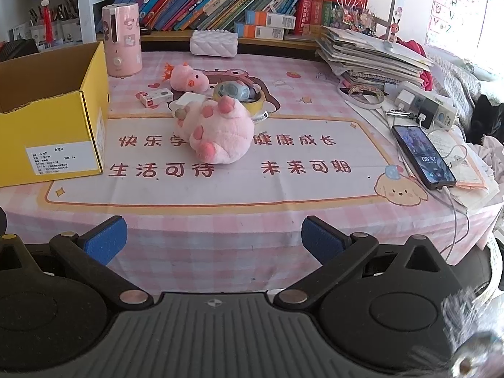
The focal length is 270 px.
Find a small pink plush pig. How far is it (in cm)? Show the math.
Position in the image: (188, 78)
Edges: (170, 76), (208, 80)
Size in the image = √((208 − 170)² + (80 − 76)²) = 38 px
Real size ≈ 7.2 cm
Depth = focal length × real size / size in the image = 270 × 7.2 / 38 = 51.2 cm
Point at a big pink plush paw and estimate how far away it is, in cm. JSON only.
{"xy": [219, 134], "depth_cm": 31.2}
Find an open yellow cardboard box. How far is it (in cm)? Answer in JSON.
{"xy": [26, 137], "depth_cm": 26.2}
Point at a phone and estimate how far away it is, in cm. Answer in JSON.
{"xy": [422, 155], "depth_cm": 36.2}
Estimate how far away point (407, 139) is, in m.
0.395
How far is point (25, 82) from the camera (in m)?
0.403
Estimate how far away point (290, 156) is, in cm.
36.9
